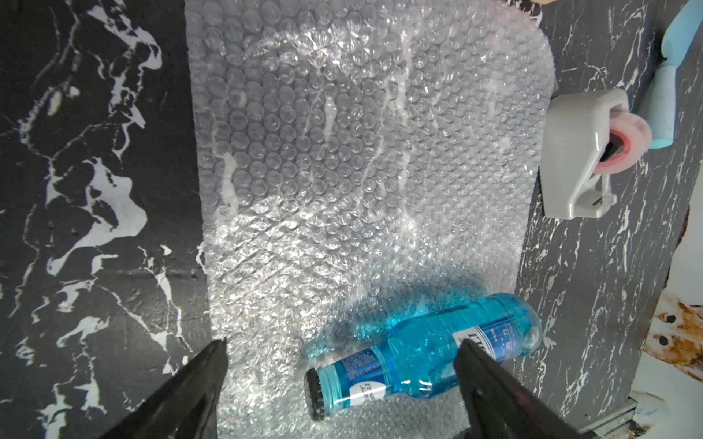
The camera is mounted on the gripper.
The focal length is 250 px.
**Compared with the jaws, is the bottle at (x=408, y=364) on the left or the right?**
Measured against the claw, the bottle at (x=408, y=364) lies right.

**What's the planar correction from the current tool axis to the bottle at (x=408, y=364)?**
To line the gripper up with the bottle at (x=408, y=364) in its own frame, it should move 5 cm right and 8 cm down.

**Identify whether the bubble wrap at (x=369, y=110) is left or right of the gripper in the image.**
To grasp the bubble wrap at (x=369, y=110), the jaws have to slide right.

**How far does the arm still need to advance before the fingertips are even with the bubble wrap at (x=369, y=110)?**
The approach-axis offset between the TCP and the bubble wrap at (x=369, y=110) is 12 cm.

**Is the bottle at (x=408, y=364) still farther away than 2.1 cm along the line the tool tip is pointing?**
yep

